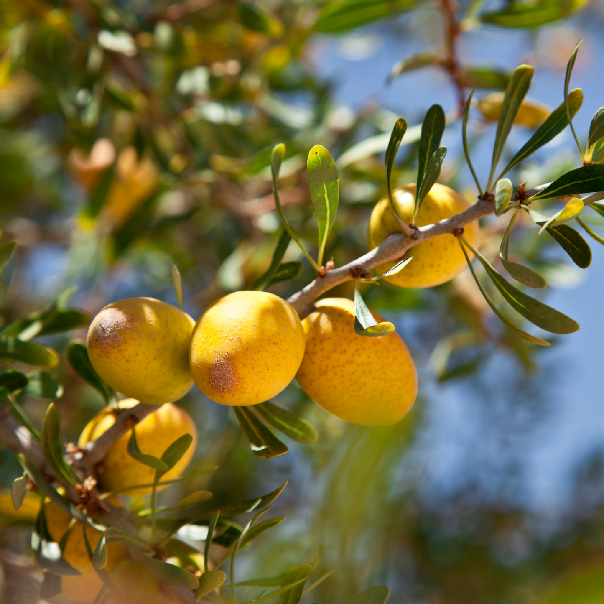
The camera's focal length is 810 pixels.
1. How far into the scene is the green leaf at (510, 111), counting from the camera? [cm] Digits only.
18.5
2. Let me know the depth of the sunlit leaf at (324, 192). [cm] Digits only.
18.2
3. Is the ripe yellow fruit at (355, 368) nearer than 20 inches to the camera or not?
yes
